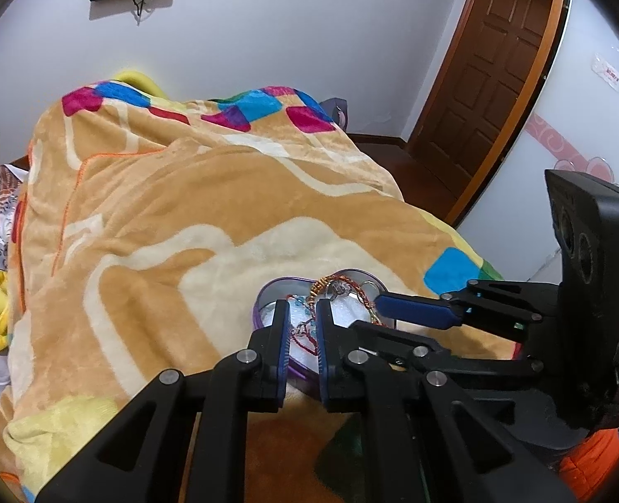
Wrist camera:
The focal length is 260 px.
Depth reading at the spot at (304,57)? Round it.
~112 centimetres
Please tell me the depth of the spot at (363,256) as seen from the camera. Round it.
~24 centimetres
Tell me the distance from the viewpoint to the spot at (380,256). Round it.
~25 centimetres
Estimate how far from the lens the spot at (378,44) is. Round it.
~119 centimetres
Which is nearer to us in this shot, the spot at (146,225) or the spot at (464,134)?
the spot at (146,225)
Let me know the depth of the spot at (325,102). Round it.
~129 centimetres
Now find how far the spot at (325,102) is from the spot at (378,44). Round it.
~59 centimetres
Estimate the real-world distance between the spot at (304,57) and the spot at (380,256). Round it.
~140 centimetres
